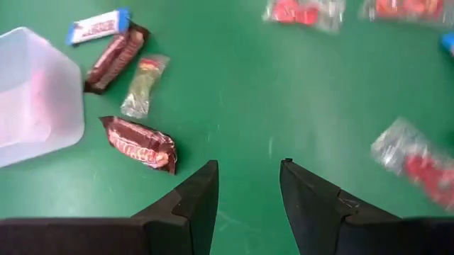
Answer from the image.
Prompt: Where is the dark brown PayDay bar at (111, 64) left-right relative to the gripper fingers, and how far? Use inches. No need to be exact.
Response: 6 inches left

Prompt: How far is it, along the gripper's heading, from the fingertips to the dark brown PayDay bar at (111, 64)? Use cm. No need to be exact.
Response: 16 centimetres

